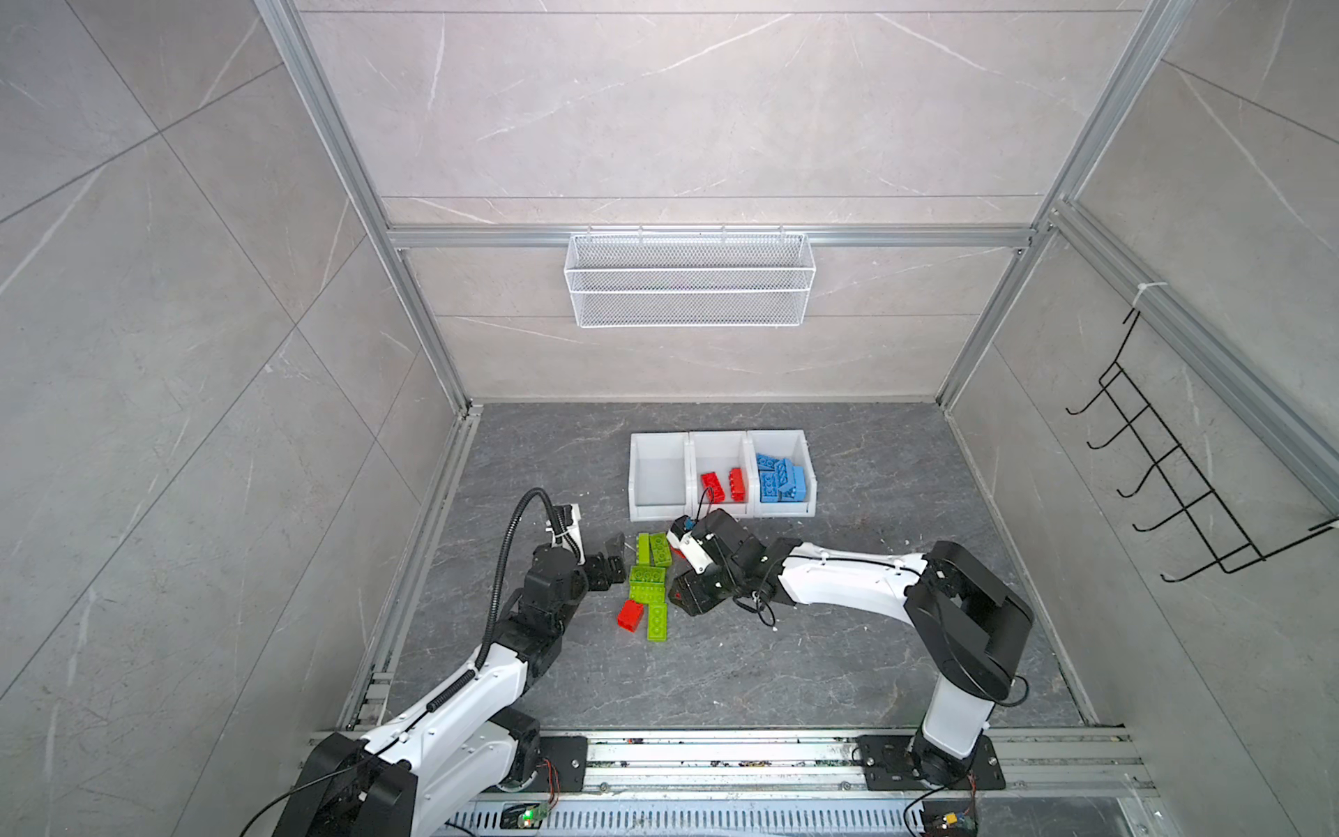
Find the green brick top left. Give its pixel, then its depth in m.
(643, 540), 0.956 m
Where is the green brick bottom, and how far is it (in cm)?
(657, 615), 89.2 cm
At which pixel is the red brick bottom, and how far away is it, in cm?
(715, 490), 104.9 cm
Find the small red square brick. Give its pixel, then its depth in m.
(630, 612), 0.889 m
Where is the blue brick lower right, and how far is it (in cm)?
(778, 479), 102.2 cm
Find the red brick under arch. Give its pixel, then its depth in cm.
(737, 477), 105.4 cm
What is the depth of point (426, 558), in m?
0.995
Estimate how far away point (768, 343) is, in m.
1.146
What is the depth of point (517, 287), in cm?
103.2
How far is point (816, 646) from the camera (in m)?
0.865
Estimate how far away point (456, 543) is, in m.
0.991
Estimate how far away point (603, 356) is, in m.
1.190
